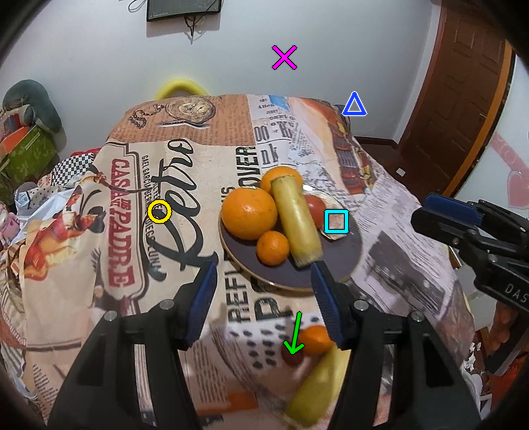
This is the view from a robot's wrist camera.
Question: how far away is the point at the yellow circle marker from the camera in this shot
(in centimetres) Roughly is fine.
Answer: 26

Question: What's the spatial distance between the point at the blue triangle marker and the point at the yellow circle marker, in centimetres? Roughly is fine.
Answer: 171

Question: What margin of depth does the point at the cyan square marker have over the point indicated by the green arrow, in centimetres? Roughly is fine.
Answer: 12

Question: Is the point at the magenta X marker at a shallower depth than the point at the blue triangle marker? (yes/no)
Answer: yes

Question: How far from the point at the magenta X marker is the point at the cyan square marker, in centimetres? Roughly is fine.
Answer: 123

